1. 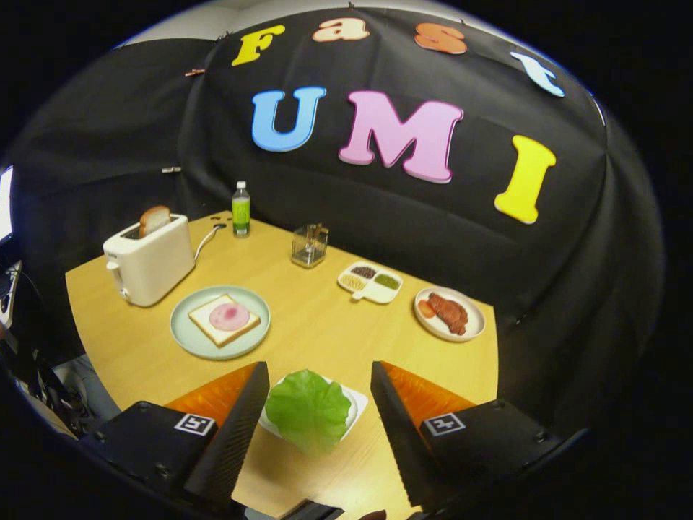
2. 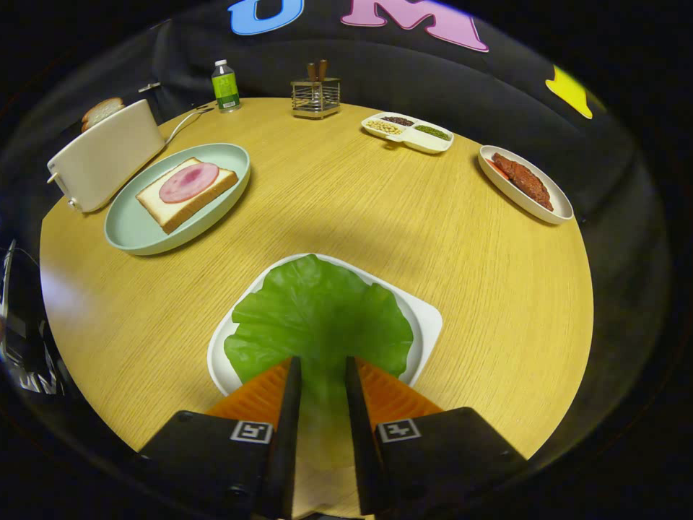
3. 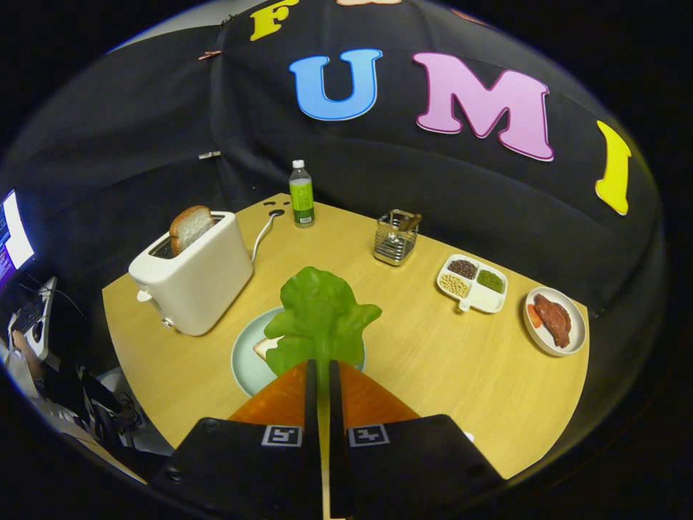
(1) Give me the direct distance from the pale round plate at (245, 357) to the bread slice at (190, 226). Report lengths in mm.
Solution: It's about 249 mm.
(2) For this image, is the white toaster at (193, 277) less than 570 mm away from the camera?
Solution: yes
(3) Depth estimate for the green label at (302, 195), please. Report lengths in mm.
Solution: Around 601 mm.
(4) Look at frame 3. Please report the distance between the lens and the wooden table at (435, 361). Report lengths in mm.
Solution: That's 317 mm.
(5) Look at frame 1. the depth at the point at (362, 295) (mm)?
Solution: 552 mm.
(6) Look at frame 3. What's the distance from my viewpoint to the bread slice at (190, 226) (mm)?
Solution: 310 mm or so.
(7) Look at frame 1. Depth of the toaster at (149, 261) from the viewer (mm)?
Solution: It's about 351 mm away.
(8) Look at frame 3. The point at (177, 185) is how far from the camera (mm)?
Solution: Depth: 783 mm.
